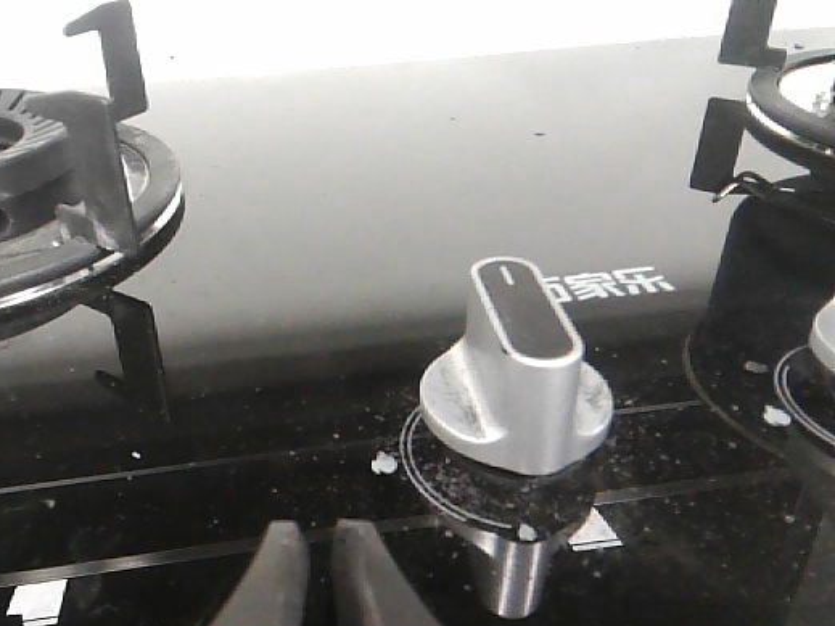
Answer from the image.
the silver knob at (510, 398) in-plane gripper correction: right 4 cm and up 1 cm
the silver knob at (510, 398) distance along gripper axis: 5 cm
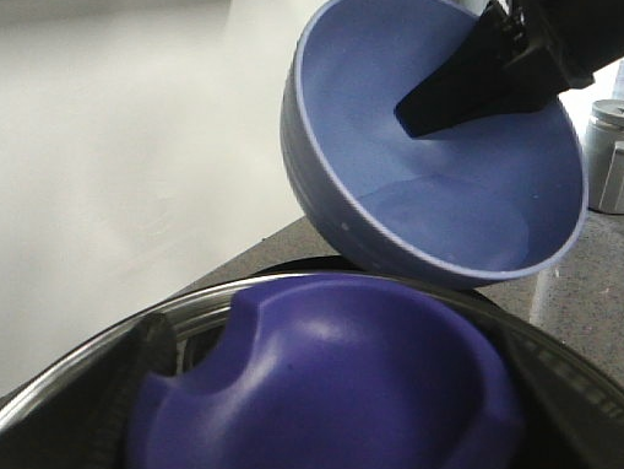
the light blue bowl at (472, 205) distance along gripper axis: 19 cm
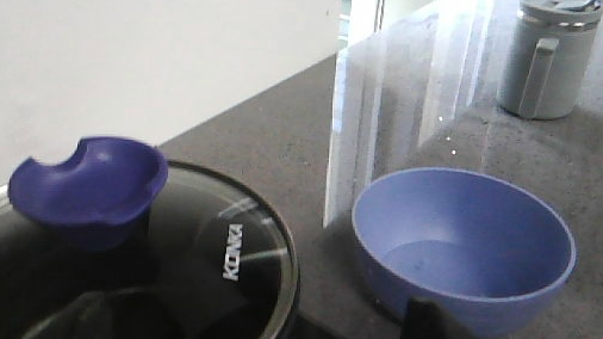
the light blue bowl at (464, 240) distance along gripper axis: 33 cm
